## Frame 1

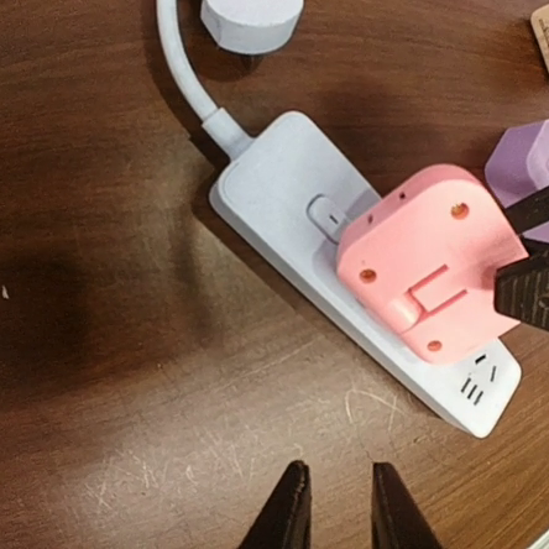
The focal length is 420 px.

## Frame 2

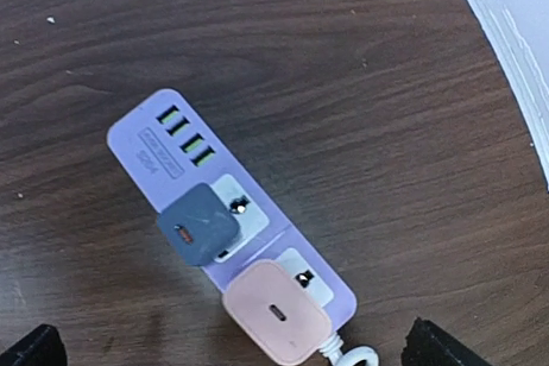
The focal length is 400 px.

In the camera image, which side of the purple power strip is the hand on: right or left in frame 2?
right
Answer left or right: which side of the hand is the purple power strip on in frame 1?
right
